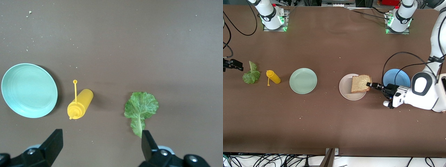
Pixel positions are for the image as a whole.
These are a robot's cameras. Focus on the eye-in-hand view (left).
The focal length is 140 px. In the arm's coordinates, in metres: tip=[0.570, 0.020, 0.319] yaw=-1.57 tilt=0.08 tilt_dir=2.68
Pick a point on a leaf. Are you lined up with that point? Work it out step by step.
Leaf: pixel (140, 108)
Going straight down, the gripper lands at: (111, 83)
Error right in the picture ≈ 0.101 m
Error up in the picture ≈ -0.084 m
Picture right, in the arm's axes = (cos(yaw), sin(yaw)) = (cos(-1.57), sin(-1.57)) = (0.001, -1.000)
Picture up, in the arm's axes = (-sin(yaw), cos(yaw)) = (1.000, 0.001)
Move = error right × picture right + error up × picture up = 0.101 × (0.001, -1.000) + (-0.084) × (1.000, 0.001) = (-0.084, -0.101) m
Target = tip + move = (0.570, 0.020) + (-0.084, -0.101) = (0.486, -0.081) m
Length of the move = √((-0.084)² + (-0.101)²) = 0.131 m
Lined up (within 0.02 m)? 0.131 ≥ 0.02, so no
